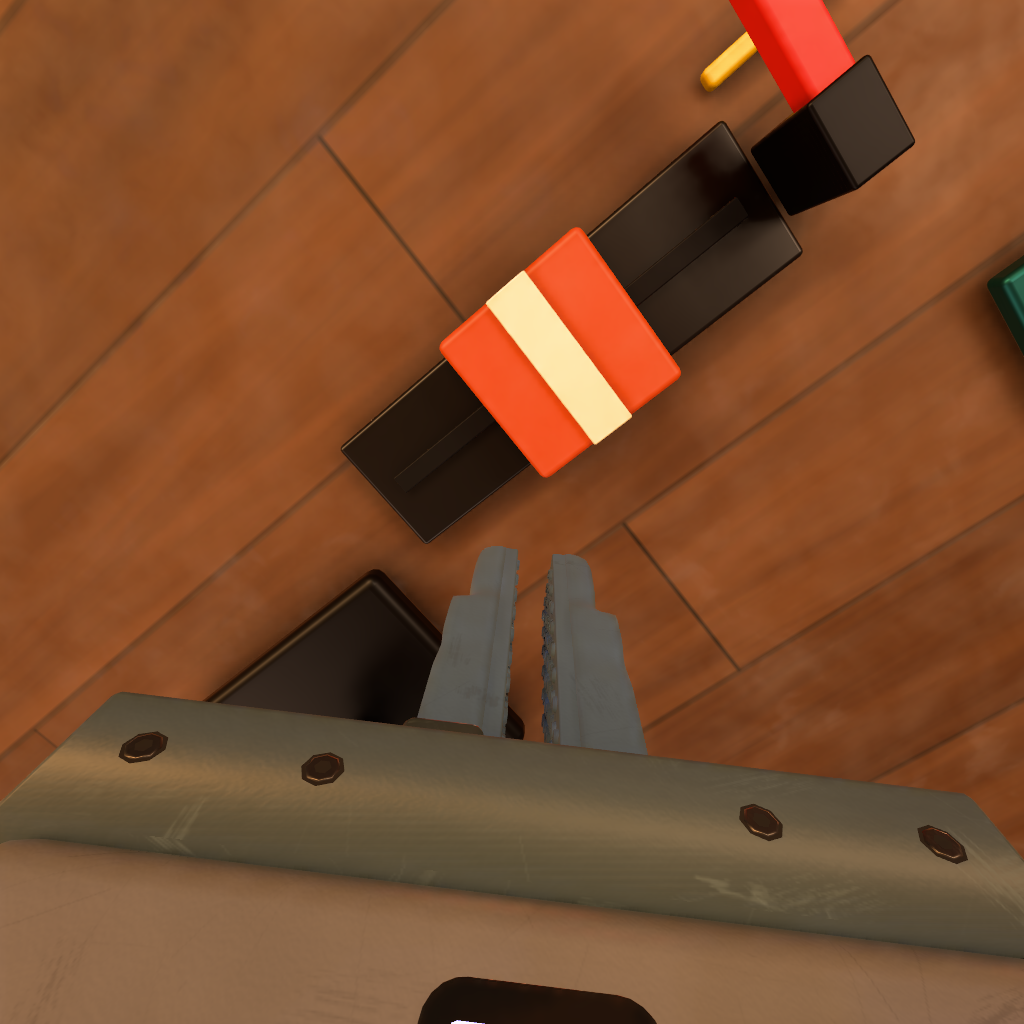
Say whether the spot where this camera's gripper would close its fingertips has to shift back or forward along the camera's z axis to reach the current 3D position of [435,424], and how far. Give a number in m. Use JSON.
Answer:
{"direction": "forward", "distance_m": 0.177}

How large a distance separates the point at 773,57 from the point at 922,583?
319 mm

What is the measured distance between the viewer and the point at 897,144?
23.3 cm

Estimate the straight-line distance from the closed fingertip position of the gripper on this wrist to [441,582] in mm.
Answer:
235

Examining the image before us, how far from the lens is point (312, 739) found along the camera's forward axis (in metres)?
0.070

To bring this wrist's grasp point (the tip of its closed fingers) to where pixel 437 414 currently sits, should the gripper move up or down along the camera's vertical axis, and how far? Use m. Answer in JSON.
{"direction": "up", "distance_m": 0.077}

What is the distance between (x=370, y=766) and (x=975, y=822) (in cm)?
7.2

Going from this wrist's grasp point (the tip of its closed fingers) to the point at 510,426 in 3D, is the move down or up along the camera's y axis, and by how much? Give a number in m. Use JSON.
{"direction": "up", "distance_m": 0.064}

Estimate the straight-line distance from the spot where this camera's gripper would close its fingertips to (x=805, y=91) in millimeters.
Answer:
230

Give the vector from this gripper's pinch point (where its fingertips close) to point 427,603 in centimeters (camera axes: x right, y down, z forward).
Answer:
(-6.3, 4.3, 23.3)

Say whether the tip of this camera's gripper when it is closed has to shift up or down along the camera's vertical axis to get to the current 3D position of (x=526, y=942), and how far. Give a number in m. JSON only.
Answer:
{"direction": "down", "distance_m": 0.018}

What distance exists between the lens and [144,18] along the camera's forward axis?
0.972 ft

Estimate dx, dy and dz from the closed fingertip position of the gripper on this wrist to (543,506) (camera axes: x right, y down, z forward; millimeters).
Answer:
(15, -23, 209)

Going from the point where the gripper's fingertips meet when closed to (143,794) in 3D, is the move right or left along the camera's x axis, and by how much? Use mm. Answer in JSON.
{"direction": "left", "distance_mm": 44}

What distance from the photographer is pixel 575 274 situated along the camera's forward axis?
0.279m

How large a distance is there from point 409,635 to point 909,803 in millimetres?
325

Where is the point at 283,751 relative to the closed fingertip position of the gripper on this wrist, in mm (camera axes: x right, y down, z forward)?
(-32, 8, -95)

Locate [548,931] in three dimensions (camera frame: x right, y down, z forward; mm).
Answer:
(3, 37, 52)

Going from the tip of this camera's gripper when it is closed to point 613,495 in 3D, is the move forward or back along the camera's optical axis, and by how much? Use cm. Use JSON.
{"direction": "forward", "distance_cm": 20.5}

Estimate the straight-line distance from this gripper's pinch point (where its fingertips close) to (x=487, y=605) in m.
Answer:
0.037
